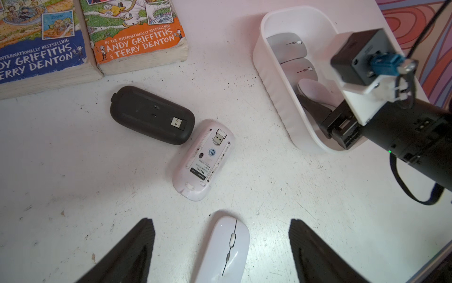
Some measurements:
<question>Rotate this image 180 degrees: would the upside-down black mouse at 151,115 then appear higher than the upside-down white mouse at 202,158?</question>
<answer>no</answer>
<question>Suppose the wrist-camera picture is spun 180 degrees. Of the upside-down black mouse at 151,115 or the upside-down white mouse at 202,158, which ends up closer to the image's bottom?</question>
<answer>the upside-down black mouse</answer>
